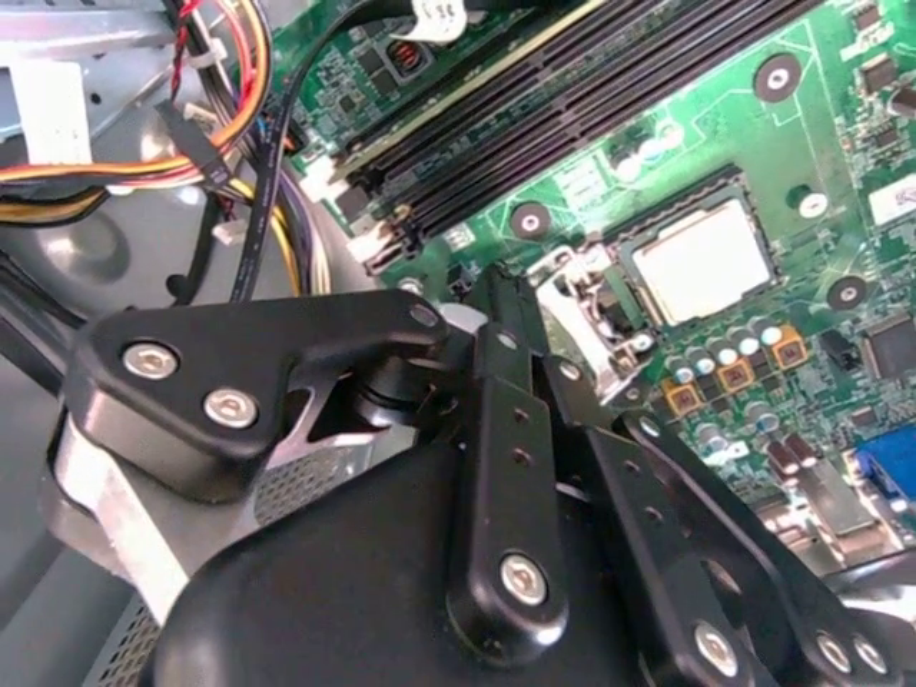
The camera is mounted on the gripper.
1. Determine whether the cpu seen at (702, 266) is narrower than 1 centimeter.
No
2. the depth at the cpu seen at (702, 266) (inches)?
6.8 inches
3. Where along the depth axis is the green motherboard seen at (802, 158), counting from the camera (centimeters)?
16.1 centimeters
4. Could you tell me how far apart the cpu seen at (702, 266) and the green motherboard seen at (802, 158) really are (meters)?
0.040 meters
